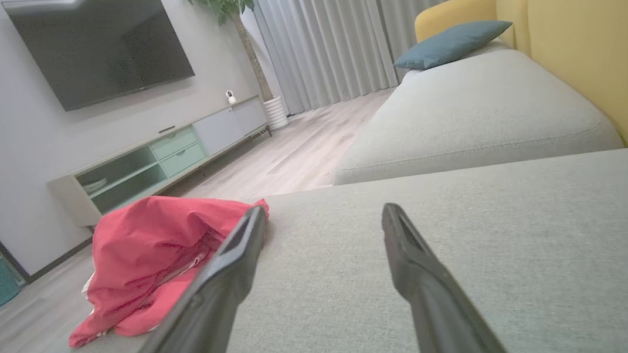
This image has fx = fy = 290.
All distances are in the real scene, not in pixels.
est. distance the spot at pixel (209, 97) to the spot at pixel (509, 140) - 3105 mm
range to the spot at pixel (509, 140) - 518 mm
camera range to the spot at pixel (581, 299) - 174 mm
the spot at pixel (167, 190) observed depth - 2561 mm
the spot at pixel (430, 192) distance from viewpoint - 368 mm
the spot at pixel (209, 97) z-depth - 3139 mm
